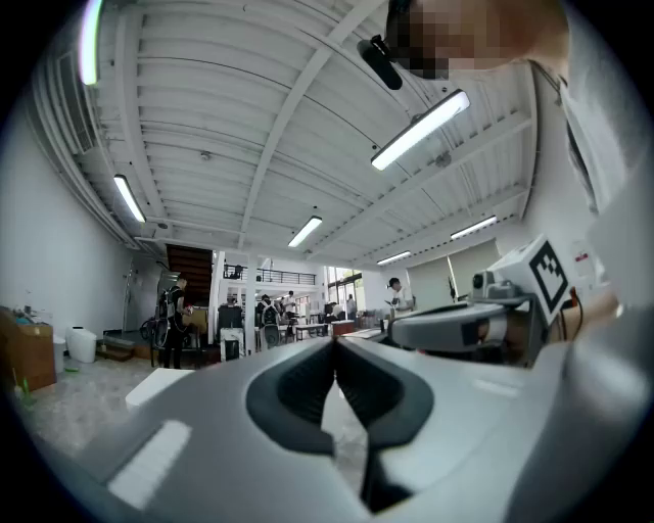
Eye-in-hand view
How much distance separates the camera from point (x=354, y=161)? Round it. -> 173 cm.
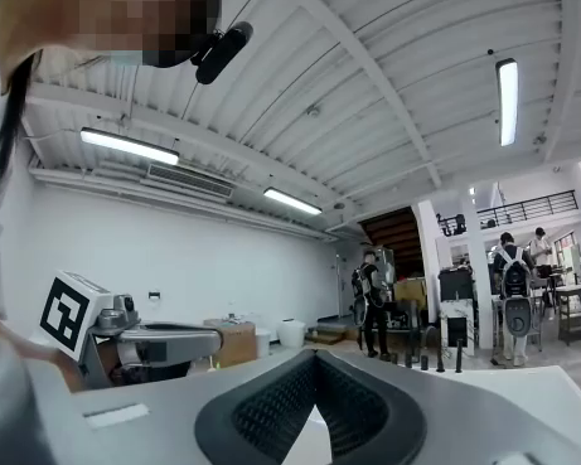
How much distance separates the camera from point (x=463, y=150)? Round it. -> 185 cm.
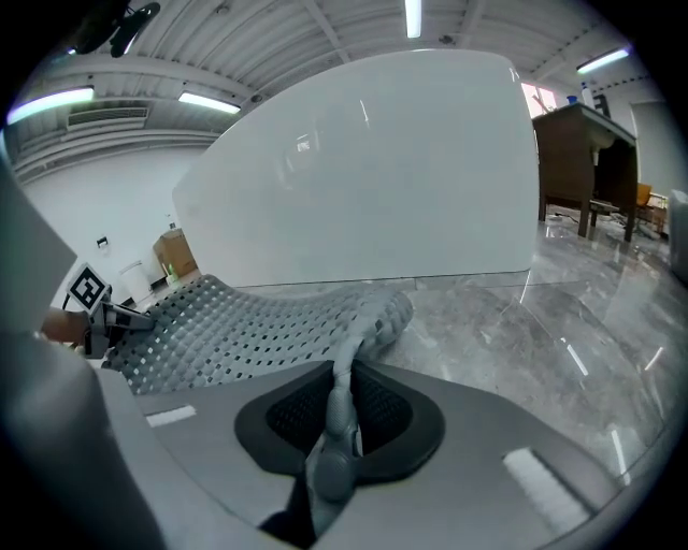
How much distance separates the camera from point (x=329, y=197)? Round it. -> 36 cm.
